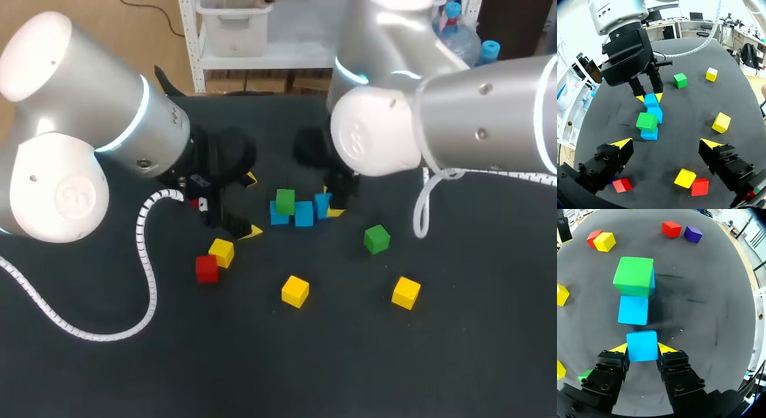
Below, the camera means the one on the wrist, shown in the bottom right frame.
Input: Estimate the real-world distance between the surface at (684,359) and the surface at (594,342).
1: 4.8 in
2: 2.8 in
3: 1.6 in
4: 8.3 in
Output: 1
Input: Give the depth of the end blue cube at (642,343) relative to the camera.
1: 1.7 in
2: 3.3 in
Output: 2
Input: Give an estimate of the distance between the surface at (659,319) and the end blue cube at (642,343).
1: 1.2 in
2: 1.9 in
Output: 2
